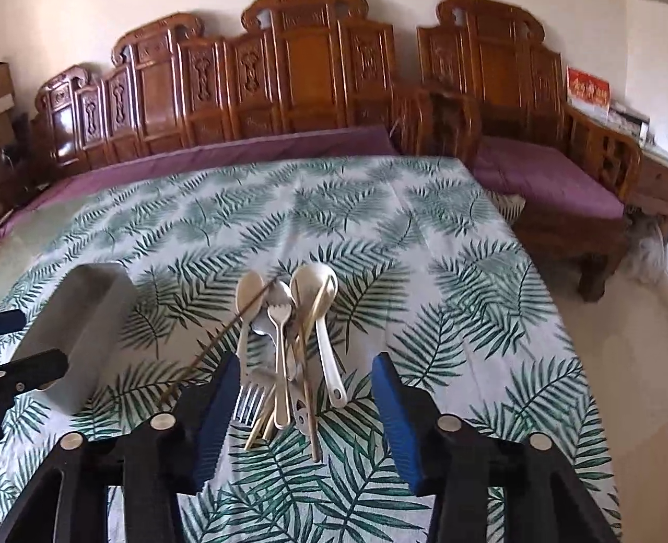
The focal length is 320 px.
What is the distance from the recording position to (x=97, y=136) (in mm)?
1238

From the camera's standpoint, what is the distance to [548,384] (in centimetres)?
26.2

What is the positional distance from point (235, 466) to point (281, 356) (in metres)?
0.11

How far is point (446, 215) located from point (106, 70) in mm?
1747

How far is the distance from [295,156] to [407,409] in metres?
1.03

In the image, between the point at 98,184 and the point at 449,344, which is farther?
the point at 98,184

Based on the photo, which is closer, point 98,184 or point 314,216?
point 314,216

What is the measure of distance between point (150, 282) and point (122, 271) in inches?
2.40

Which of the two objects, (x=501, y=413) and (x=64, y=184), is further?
(x=64, y=184)

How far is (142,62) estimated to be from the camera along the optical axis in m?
1.07

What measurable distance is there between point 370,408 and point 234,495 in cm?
14.0

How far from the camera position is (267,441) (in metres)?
0.24

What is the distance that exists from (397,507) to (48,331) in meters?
0.46

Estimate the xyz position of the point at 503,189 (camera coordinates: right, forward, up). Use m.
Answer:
(0.463, 0.768, 0.221)

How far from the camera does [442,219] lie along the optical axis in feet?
1.60

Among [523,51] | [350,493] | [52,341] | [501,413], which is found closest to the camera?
[350,493]

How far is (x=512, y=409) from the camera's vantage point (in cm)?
24.9

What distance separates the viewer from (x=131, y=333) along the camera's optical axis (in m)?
0.34

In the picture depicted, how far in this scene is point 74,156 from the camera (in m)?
1.28

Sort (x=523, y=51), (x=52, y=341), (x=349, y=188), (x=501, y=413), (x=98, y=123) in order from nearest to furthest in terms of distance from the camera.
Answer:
(x=501, y=413) → (x=52, y=341) → (x=349, y=188) → (x=523, y=51) → (x=98, y=123)

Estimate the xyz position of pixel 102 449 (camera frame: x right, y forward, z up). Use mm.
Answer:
(-63, 62, -50)

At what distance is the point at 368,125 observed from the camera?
1223 mm

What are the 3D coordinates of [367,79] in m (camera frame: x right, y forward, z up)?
(0.149, 1.126, 0.768)
